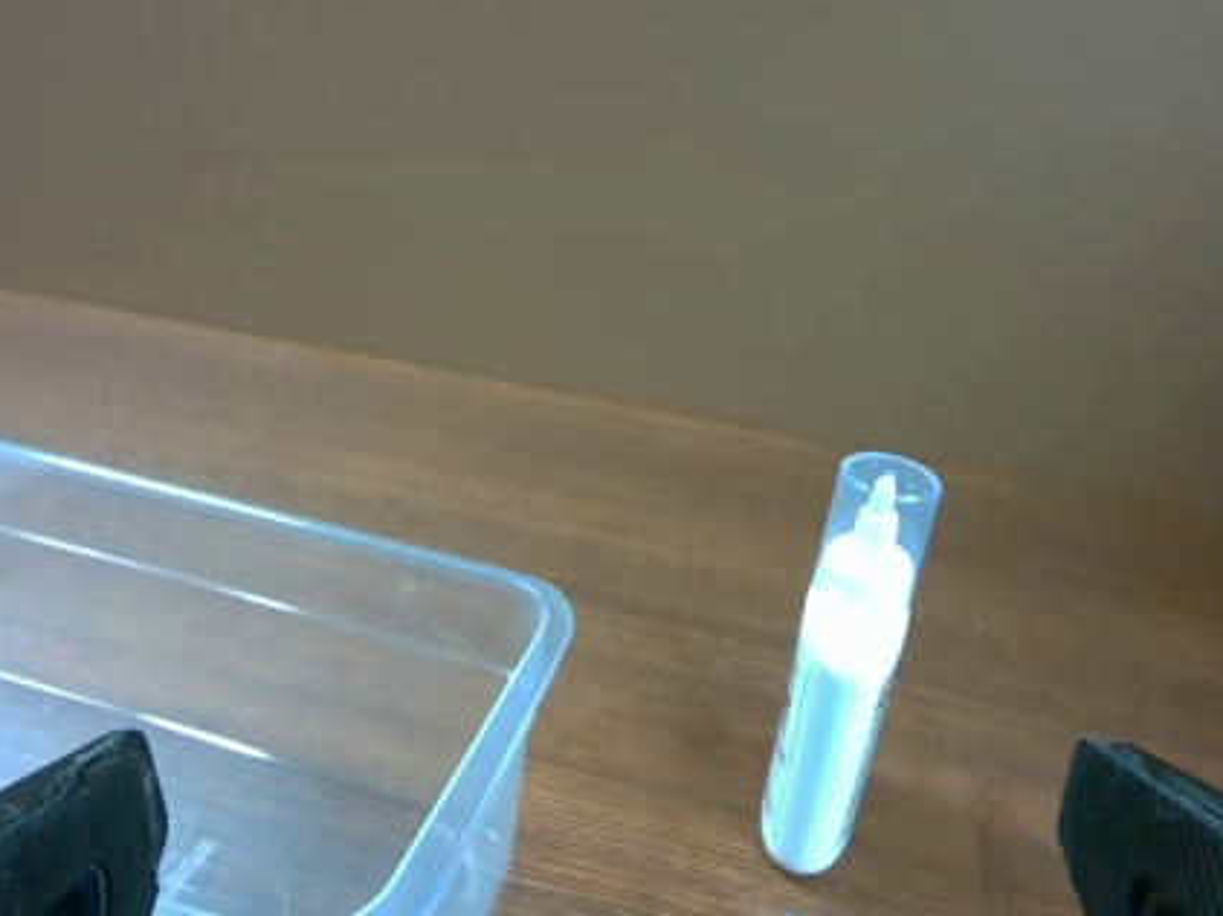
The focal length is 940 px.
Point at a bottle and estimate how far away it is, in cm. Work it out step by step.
Position in the image: (856, 615)
Endpoints: (798, 653), (891, 676)
Apparent size = sqrt((891 - 798)^2 + (676 - 653)^2) = 96 px
Real size ≈ 2.7 cm
Distance from the camera = focal length * real size / apparent size = 940 * 2.7 / 96 = 26.4 cm
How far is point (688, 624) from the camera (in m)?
0.426
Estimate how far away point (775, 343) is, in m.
0.595
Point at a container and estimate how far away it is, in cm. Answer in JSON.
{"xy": [39, 601], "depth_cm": 38.8}
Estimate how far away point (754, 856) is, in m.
0.314
